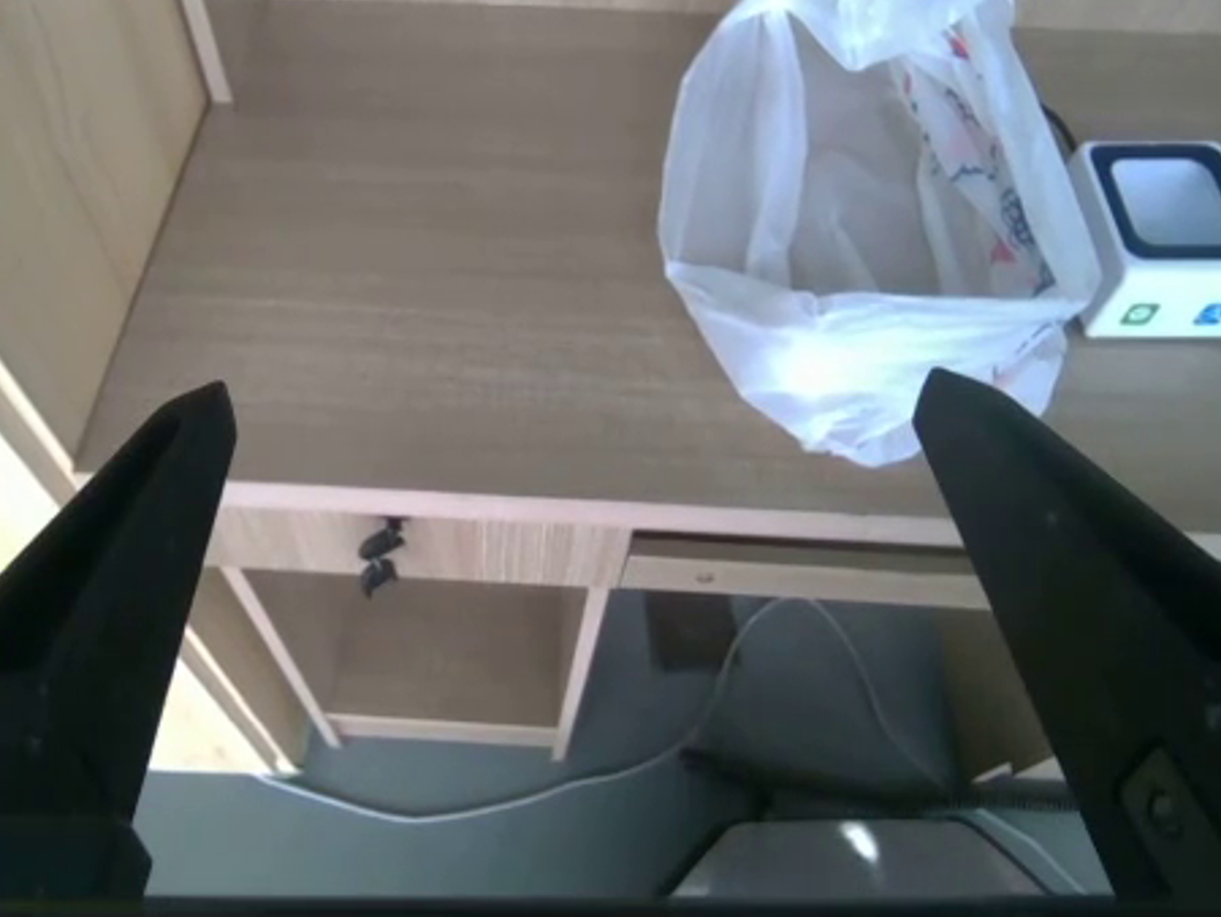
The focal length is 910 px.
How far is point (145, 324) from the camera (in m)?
0.55
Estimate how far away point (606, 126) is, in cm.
65.9
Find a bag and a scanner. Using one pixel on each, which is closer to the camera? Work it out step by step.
Bag: at (869, 215), depth ~ 58.9 cm
Scanner: at (1173, 240), depth ~ 52.0 cm
Depths: 52.0 < 58.9
Answer: scanner
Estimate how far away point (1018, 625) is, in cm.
10.7
